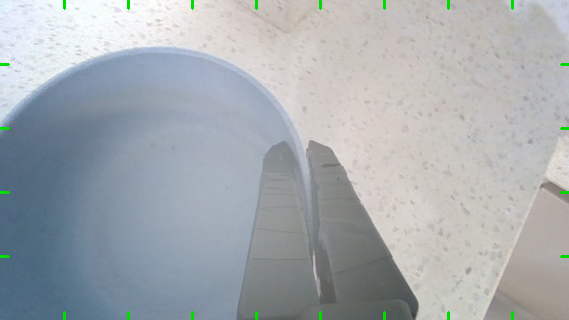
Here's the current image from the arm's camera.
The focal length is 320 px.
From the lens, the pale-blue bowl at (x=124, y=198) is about 15.1 cm away.
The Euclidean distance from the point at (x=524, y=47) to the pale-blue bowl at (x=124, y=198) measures 25.7 cm.
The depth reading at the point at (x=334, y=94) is 18.5 cm.
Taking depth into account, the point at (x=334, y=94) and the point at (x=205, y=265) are 11.6 cm apart.
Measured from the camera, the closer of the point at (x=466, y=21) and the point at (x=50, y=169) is the point at (x=50, y=169).
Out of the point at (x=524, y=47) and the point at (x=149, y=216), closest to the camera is the point at (x=149, y=216).
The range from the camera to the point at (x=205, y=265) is 14.8 cm.
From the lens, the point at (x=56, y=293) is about 12.1 cm away.
